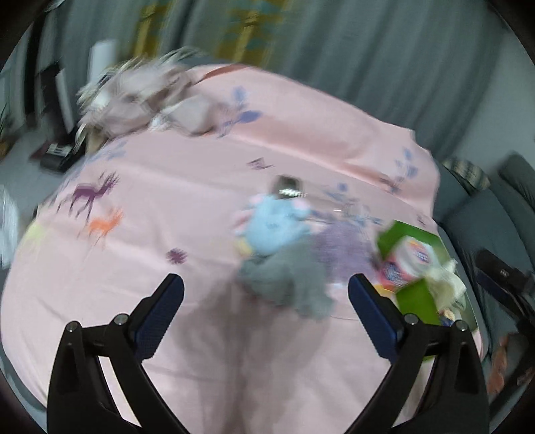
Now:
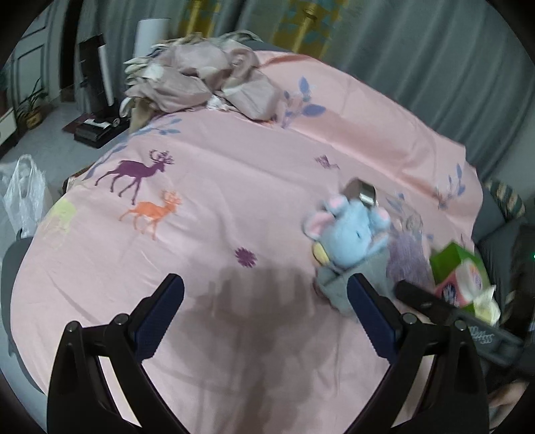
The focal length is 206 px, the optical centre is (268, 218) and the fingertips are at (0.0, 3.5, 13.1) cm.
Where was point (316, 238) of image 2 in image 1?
[241, 233]
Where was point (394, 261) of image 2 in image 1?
[322, 247]
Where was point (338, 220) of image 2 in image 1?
[256, 215]
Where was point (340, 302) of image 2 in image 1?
[260, 288]
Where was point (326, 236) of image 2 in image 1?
[248, 231]
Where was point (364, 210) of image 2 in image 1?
[280, 203]
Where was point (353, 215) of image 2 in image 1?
[267, 208]
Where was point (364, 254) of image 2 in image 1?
[282, 243]
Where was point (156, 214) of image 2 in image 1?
[105, 229]
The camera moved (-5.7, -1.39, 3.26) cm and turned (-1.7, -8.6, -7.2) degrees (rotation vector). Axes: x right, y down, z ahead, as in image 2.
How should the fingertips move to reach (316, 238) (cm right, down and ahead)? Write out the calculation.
In image 1: (241, 233)
Lens distortion: small
Without the rotation = (241, 233) rotated by (1.7, 8.6, 7.2) degrees = (271, 225)
Disparity in x = 271 − 316 = -45 px
Pixels from centre = 271 − 268 = 3 px
Depth = (focal length × move right − pixels from centre × move ahead) / disparity = (206 × (-5.7) − 3 × 3.26) / (-45) = (-1174.2 − 9.78) / (-45) = -1183.98 / (-45) = 26.3 cm
Right of the camera ≈ 6.3 cm
Down from the camera ≈ 2.6 cm
From the fingertips = (right, down, depth) − fingertips = (6.3, 2.6, 26.3) − (0.0, 3.5, 13.1) = (6.3, -0.9, 13.2) cm
Between the fingers? no
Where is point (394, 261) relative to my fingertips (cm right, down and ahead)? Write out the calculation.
In image 1: (322, 247)
Lens distortion: too large to triangulate
Depth by eye ≈ 23.4 cm
Right of the camera ≈ 16.9 cm
Down from the camera ≈ 5.8 cm
From the fingertips = (right, down, depth) − fingertips = (16.9, 5.8, 23.4) − (0.0, 3.5, 13.1) = (16.9, 2.3, 10.3) cm
Between the fingers? no
